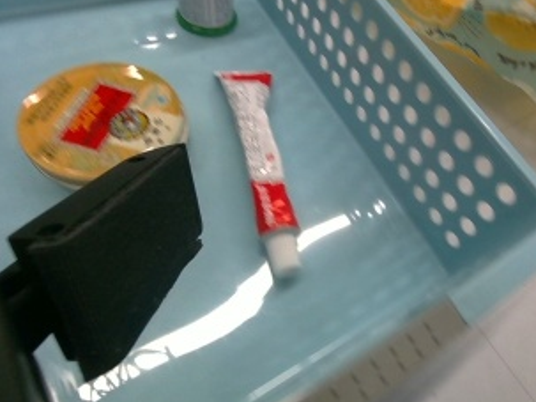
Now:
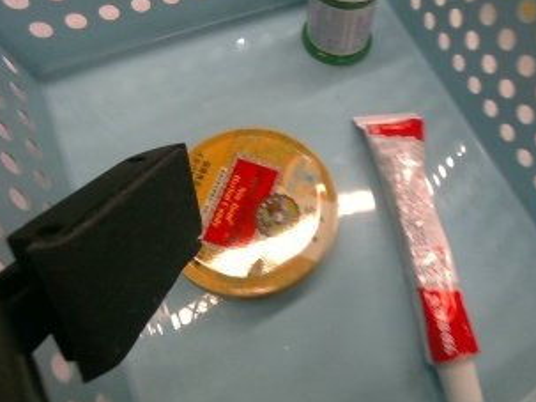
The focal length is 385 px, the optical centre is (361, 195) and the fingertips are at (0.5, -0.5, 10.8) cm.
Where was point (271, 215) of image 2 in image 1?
[124, 124]
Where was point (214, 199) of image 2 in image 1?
[73, 110]
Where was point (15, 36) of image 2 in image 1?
out of view
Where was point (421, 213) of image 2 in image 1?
[258, 129]
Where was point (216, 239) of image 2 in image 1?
[72, 140]
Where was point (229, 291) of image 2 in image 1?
[79, 177]
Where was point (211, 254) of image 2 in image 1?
[66, 151]
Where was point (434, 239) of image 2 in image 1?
[267, 149]
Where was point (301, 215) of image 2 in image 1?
[151, 124]
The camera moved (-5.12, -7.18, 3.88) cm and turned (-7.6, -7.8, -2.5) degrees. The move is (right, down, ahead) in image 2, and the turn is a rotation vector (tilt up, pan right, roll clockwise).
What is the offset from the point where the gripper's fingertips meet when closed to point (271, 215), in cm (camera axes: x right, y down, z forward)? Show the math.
Same point in image 1: (124, 124)
Lens distortion: small
Without the rotation = (124, 124) rotated by (7.6, 7.8, 2.5) degrees = (189, 68)
Parallax in y = 68 - 215 = -147 px
Pixels from centre = 68 - 195 = -127 px
Depth = (focal length * move down - pixels from centre * move ahead) / parallax = (385 * (-7.18) - (-127) * 3.88) / (-147) = (-2764.3 - (-492.76)) / (-147) = -2271.54 / (-147) = 15.5 cm
Right of the camera = (x - centre x) * depth / focal length = (271 - 361) * 15.5 / 385 = -3.6 cm
Down from the camera = (y - centre y) * depth / focal length = (215 - 195) * 15.5 / 385 = 0.8 cm
Offset = (right, down, depth) - fingertips = (-3.6, 0.8, 15.5) - (0.5, -0.5, 10.8) = (-4.1, 1.3, 4.7) cm
Between the fingers? no
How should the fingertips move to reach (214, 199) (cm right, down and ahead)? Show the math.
Same point in image 1: (73, 110)
Lens distortion: small
Without the rotation = (73, 110) rotated by (7.6, 7.8, 2.5) degrees = (143, 53)
Parallax in y = 53 - 199 = -146 px
Pixels from centre = 53 - 195 = -142 px
Depth = (focal length * move down - pixels from centre * move ahead) / parallax = (385 * (-7.18) - (-142) * 3.88) / (-146) = (-2764.3 - (-550.96)) / (-146) = -2213.34 / (-146) = 15.2 cm
Right of the camera = (x - centre x) * depth / focal length = (214 - 361) * 15.2 / 385 = -5.8 cm
Down from the camera = (y - centre y) * depth / focal length = (199 - 195) * 15.2 / 385 = 0.2 cm
Offset = (right, down, depth) - fingertips = (-5.8, 0.2, 15.2) - (0.5, -0.5, 10.8) = (-6.3, 0.7, 4.4) cm
Between the fingers? no
